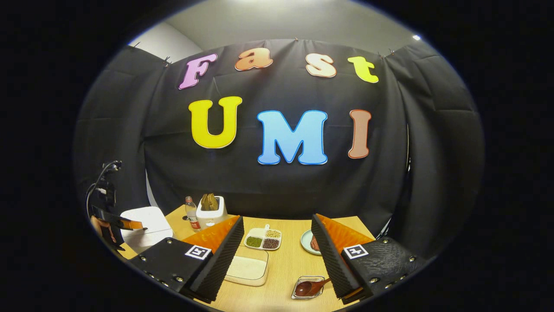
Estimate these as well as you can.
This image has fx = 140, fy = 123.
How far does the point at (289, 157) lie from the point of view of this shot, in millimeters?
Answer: 699 millimeters.
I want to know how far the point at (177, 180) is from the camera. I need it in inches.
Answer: 27.2 inches.
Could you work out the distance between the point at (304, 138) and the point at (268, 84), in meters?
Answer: 0.391 meters.
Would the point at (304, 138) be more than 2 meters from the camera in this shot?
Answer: Nope.
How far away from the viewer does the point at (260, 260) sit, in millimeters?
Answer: 392 millimeters.
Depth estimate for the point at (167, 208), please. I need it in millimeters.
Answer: 651 millimeters.
